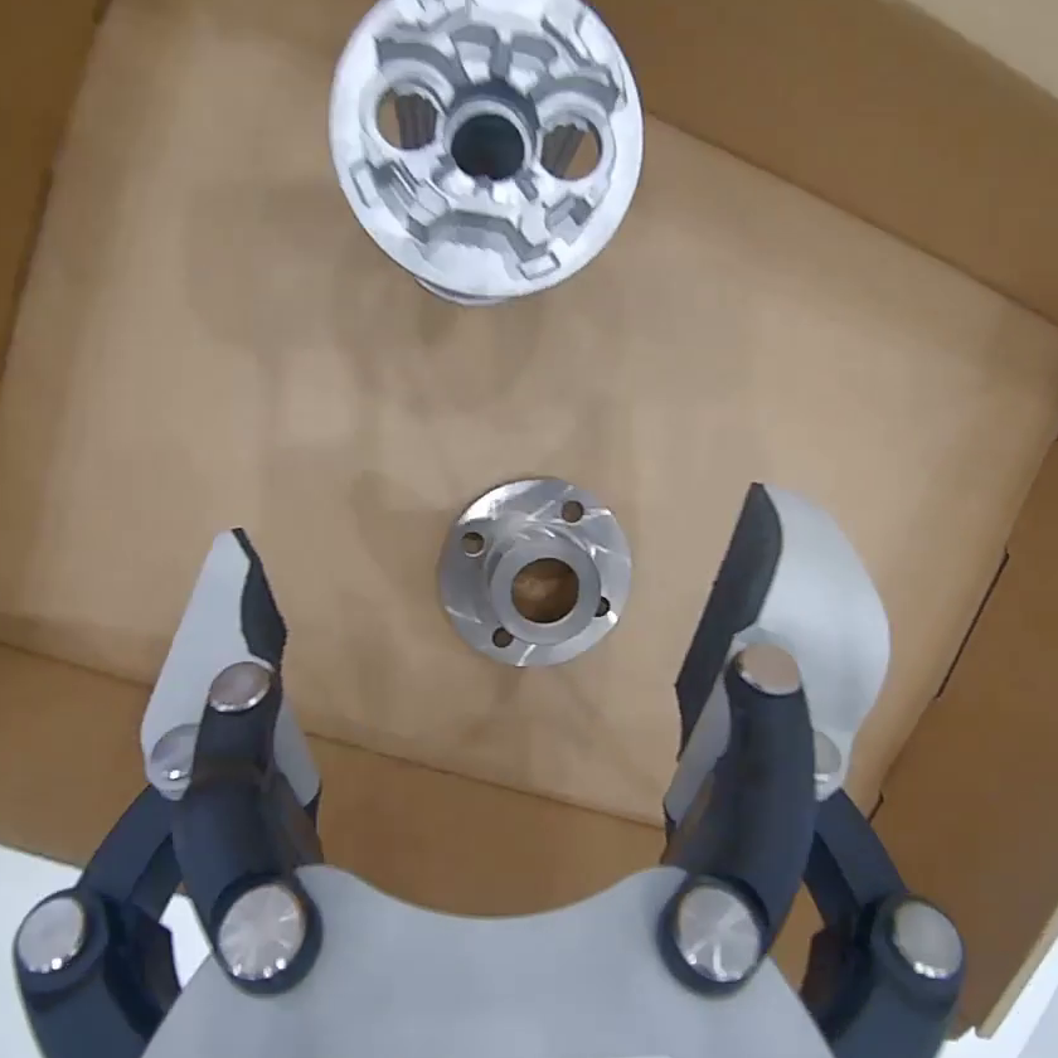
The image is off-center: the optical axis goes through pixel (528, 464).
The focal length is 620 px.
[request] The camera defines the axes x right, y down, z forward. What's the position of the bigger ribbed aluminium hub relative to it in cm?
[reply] (-0.8, -5.8, 10.8)
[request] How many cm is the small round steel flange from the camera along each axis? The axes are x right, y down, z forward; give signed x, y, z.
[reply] (0.2, 3.0, 18.5)
